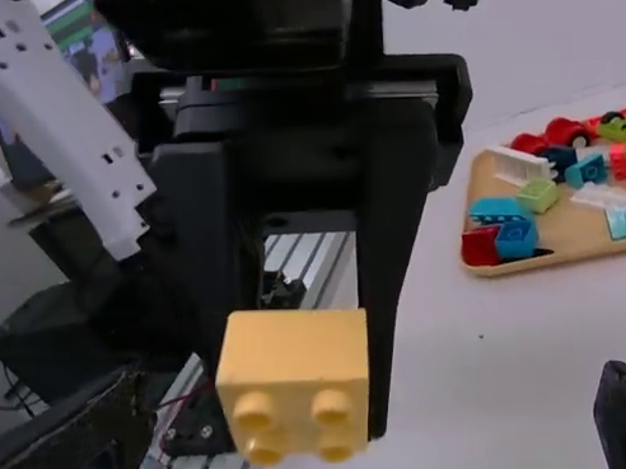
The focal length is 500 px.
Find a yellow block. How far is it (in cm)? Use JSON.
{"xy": [293, 369], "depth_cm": 10.3}
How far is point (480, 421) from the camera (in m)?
0.359
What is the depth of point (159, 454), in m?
0.392
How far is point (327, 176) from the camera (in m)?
0.149
